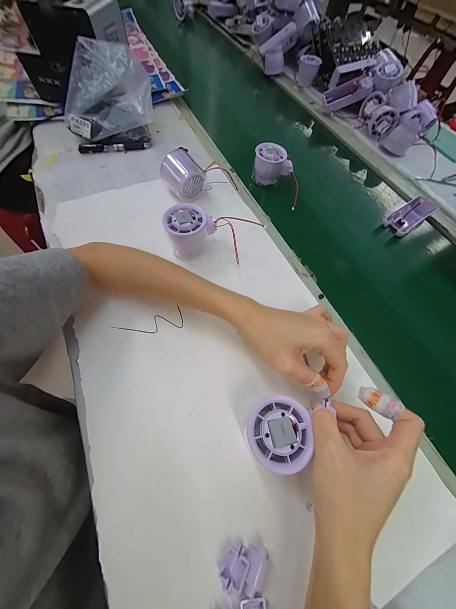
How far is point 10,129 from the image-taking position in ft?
2.076

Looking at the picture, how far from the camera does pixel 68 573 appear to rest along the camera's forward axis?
0.613 ft

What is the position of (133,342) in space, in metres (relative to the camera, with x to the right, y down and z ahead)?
(-0.116, 0.047, 0.270)

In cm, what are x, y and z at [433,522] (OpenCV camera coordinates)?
(19.5, 20.7, 20.8)

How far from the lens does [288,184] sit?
44.6cm

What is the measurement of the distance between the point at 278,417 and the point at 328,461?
0.046m

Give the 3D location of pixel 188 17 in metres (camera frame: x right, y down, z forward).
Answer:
(-0.147, -1.060, 0.811)

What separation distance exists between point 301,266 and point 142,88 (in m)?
0.440

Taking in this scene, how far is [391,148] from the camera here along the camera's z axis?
19.66 inches

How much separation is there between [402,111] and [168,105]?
53.9cm

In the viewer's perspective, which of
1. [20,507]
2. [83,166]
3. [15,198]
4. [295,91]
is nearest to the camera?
[20,507]

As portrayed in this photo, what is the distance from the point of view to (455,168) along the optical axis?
1.603 ft

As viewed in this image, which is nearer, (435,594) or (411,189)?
(435,594)

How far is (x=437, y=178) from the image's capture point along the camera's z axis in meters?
0.468

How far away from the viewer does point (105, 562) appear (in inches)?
6.91

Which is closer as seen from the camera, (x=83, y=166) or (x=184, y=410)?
(x=184, y=410)

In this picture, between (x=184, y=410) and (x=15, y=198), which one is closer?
(x=184, y=410)

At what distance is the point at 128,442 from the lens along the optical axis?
0.225m

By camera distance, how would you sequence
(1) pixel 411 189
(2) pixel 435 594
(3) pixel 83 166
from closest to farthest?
(2) pixel 435 594, (3) pixel 83 166, (1) pixel 411 189

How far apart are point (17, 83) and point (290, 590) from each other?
1.001m

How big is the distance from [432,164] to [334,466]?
0.636 m

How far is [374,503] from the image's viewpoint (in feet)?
0.493

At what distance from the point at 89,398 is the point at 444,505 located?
372 millimetres
